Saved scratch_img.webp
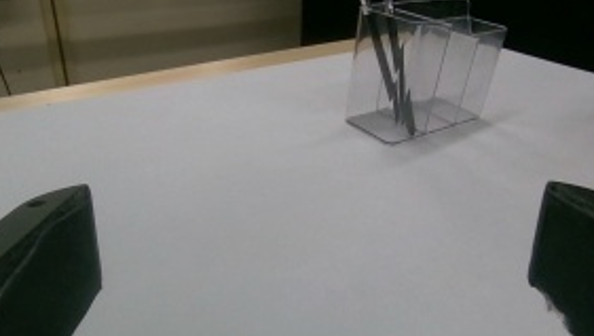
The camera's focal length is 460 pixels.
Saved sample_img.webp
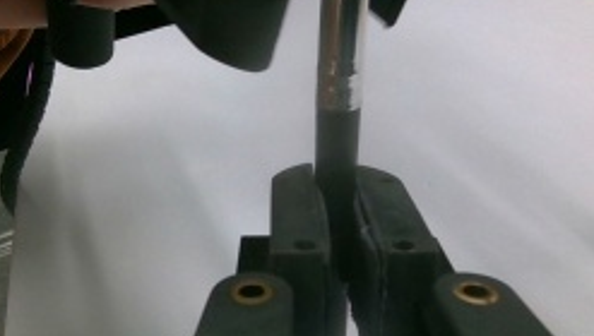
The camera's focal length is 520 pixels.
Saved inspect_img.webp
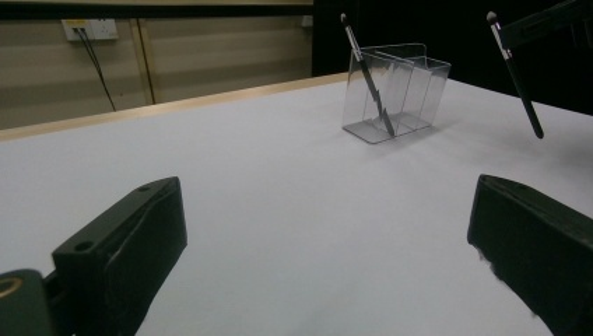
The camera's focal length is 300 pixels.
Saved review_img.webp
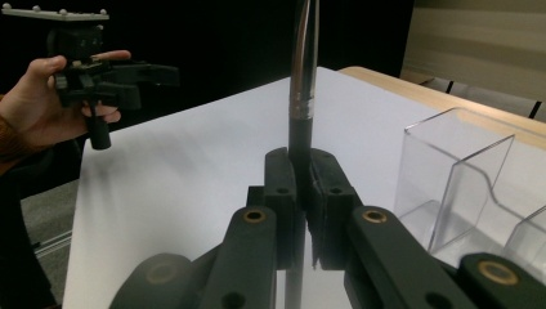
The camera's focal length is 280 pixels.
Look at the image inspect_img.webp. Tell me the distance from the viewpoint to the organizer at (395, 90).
About 34.0 cm.
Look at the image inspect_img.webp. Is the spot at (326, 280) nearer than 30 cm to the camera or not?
Yes.
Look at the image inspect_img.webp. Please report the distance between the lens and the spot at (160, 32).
About 131.4 cm.
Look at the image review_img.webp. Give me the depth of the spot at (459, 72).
About 138.7 cm.
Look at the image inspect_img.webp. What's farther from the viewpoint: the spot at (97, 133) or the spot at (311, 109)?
The spot at (311, 109).
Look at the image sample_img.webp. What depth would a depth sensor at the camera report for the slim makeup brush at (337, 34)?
About 7.5 cm.
